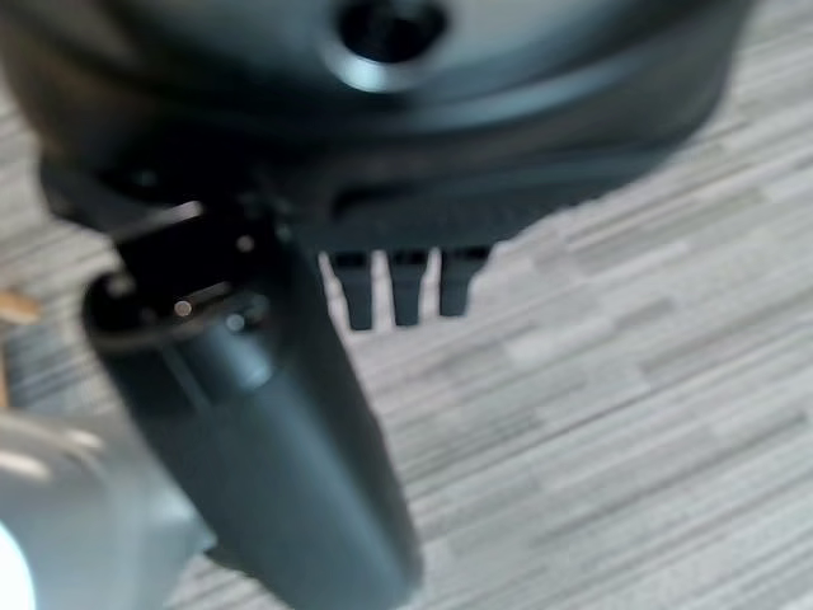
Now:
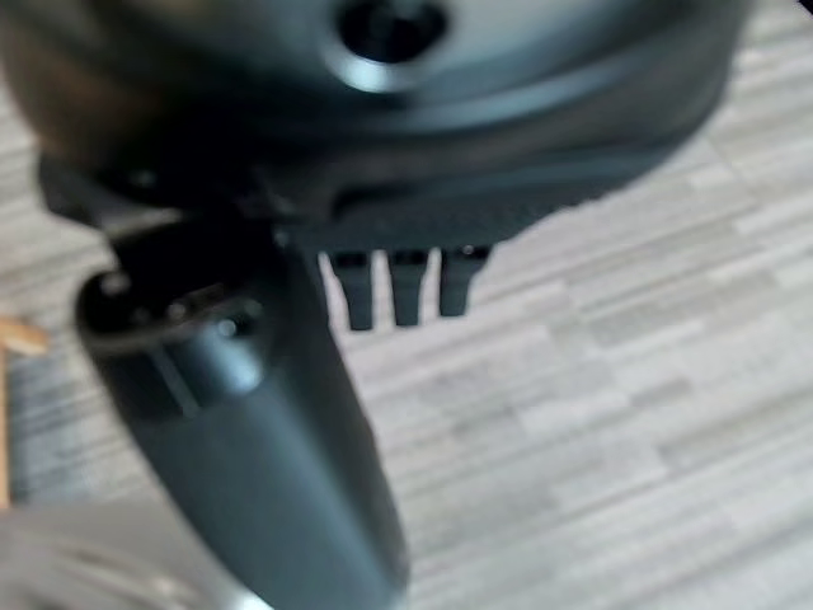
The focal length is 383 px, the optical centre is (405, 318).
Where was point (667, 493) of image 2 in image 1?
[649, 408]
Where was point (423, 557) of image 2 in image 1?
[417, 482]
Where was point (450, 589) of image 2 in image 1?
[446, 505]
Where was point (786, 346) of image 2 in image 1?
[771, 260]
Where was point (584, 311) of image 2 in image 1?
[569, 239]
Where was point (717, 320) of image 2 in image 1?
[701, 239]
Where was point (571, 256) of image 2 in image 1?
hidden
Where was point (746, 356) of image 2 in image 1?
[730, 272]
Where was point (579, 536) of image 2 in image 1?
[565, 452]
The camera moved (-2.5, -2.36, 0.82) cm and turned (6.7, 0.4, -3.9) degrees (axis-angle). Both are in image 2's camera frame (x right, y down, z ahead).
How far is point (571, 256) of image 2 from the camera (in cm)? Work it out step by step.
In image 1: hidden, so can't triangulate
Estimated depth ≈ 63.0 cm
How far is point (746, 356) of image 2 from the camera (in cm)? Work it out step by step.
In image 1: (730, 272)
Lens distortion: small
With the camera's turn undone = (730, 272) rotated by (-6.7, -0.4, 3.9) degrees = (725, 339)
Parallax in x = 725 − 746 = -21 px
Pixels from centre = 725 − 405 = 320 px
Depth = (focal length × move right − pixels from centre × move ahead) ÷ parallax = (383 × (-2.5) − 320 × 0.82) ÷ (-21) = (-957.5 − 262.4) ÷ (-21) = -1219.9 ÷ (-21) = 58.1 cm
